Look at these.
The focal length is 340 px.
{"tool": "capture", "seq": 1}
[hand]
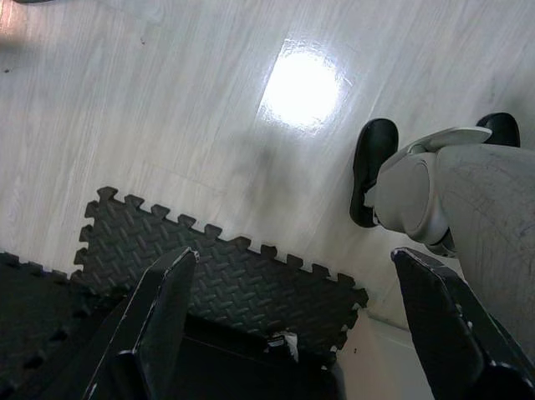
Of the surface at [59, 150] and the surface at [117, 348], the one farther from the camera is the surface at [59, 150].
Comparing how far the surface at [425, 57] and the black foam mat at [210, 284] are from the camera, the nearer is the surface at [425, 57].
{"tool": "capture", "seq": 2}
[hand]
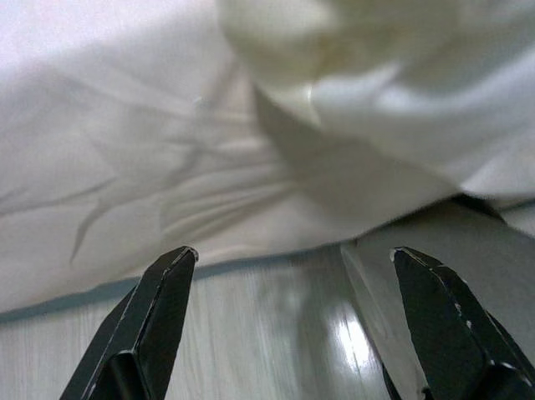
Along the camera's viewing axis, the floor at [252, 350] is 47.2 centimetres out.
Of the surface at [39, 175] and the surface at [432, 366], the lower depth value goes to the surface at [432, 366].
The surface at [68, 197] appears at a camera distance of 19.1 centimetres.
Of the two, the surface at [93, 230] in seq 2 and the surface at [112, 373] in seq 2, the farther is the surface at [93, 230] in seq 2.
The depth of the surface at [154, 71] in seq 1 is 57.5 centimetres.
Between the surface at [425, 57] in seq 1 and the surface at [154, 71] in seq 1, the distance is 44.8 centimetres.
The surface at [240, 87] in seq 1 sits 57.6 centimetres from the camera.
